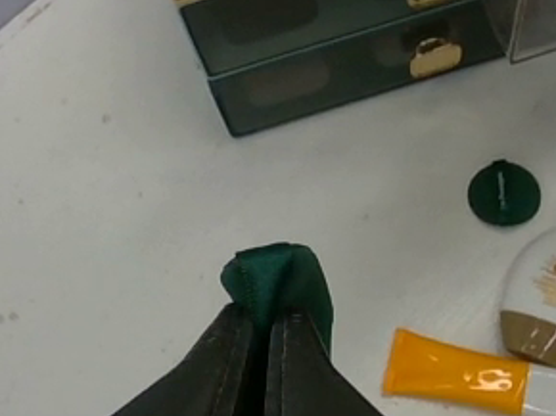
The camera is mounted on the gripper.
Question: Suppose a robot must pull the green disc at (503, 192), not push it, so it lines up with the image centre. Which side of the green disc should the gripper hold, right or left?
Answer: Left

Question: For a grab at the centre of this view, which way should the robot correct to get the green disc, left or right?
Answer: Right

